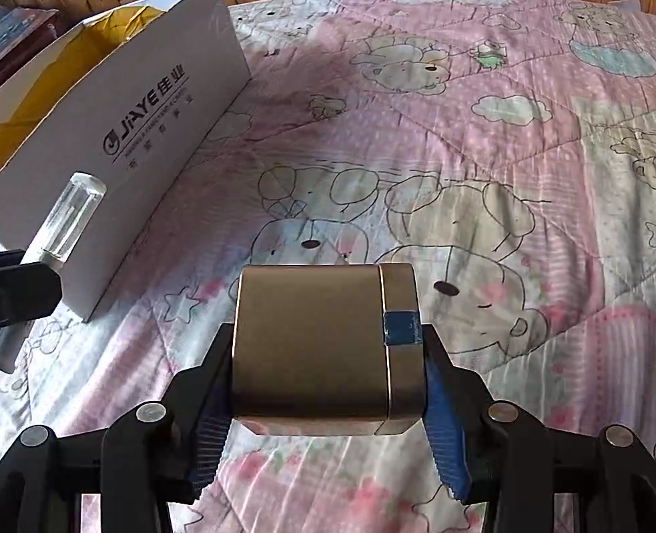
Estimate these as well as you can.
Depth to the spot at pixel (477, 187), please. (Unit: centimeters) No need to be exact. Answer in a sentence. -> The range from the camera to the spot at pixel (477, 187) is 25 centimeters.
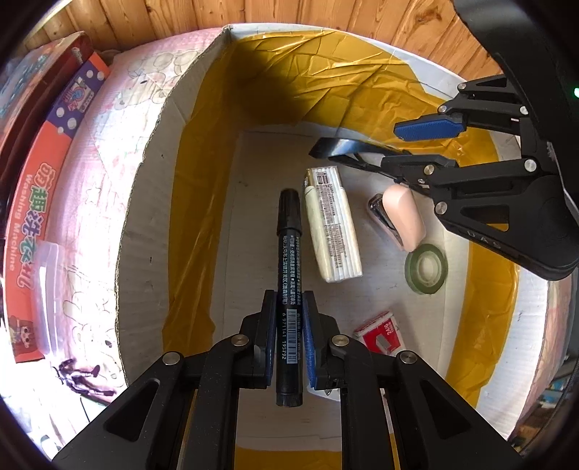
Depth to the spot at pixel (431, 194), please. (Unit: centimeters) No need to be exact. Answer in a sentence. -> The range from the camera to the spot at pixel (431, 194) is 10 centimeters.
